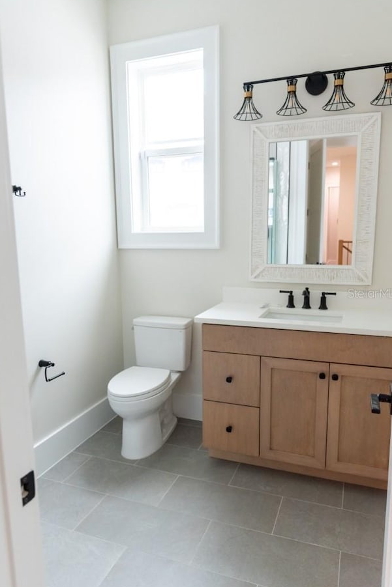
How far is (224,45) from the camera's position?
254cm

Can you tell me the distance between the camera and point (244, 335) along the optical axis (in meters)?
2.21

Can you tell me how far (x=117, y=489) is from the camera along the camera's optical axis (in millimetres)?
2179

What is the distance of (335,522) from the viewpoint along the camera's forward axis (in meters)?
1.93

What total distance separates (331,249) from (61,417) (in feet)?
6.33

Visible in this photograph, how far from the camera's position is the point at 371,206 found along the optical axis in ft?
7.73

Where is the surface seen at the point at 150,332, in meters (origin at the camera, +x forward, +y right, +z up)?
(2.81, -0.31, -0.27)

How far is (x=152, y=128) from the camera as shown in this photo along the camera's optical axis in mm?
2947

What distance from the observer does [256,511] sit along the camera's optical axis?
2013 millimetres

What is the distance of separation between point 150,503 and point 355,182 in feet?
6.83

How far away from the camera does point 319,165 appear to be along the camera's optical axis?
243cm

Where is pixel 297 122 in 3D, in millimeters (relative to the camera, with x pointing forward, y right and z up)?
(2443, 604, 1025)

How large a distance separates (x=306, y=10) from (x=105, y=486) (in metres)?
2.89

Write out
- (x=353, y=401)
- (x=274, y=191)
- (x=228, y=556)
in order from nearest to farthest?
(x=228, y=556)
(x=353, y=401)
(x=274, y=191)

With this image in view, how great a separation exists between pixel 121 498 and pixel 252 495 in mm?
680

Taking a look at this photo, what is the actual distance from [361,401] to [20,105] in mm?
2267

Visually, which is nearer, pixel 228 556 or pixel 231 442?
pixel 228 556

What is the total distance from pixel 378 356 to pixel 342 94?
143cm

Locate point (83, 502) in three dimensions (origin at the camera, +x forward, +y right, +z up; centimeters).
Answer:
(208, -57, -107)

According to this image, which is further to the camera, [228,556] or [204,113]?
[204,113]

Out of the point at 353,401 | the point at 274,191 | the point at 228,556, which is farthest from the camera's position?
the point at 274,191

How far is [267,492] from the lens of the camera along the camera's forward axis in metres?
2.15
